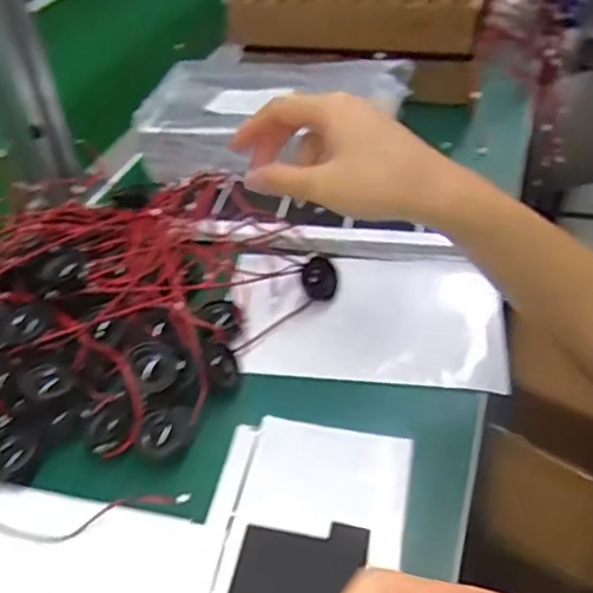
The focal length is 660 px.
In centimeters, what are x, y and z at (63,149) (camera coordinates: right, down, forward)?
(-18.8, -11.8, 52.1)

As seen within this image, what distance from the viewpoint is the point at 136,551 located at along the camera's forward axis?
30.5cm

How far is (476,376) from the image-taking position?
0.392 metres

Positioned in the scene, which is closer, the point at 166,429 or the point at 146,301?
the point at 166,429

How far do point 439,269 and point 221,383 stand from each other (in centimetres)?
18.7

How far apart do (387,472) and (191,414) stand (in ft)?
0.369

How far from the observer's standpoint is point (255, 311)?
1.432 feet

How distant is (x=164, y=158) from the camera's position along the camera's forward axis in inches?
22.56

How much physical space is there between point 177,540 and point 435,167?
220mm

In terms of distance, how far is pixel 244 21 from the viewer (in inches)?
27.68

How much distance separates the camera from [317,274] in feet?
1.478

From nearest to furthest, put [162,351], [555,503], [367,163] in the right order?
[367,163] < [162,351] < [555,503]

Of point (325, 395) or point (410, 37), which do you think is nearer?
point (325, 395)

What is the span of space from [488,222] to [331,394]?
0.132 m

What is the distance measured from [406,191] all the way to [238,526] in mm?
185

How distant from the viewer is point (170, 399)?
1.203ft

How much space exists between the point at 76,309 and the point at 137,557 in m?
0.163

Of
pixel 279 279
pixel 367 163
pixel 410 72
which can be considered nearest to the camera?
pixel 367 163

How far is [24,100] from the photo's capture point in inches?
18.97

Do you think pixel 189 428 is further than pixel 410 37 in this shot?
No

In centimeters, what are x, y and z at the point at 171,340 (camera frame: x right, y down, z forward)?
(-7.5, 2.6, 39.0)

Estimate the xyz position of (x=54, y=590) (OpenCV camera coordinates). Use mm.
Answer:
(-111, 134, 289)

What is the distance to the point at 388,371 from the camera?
400mm
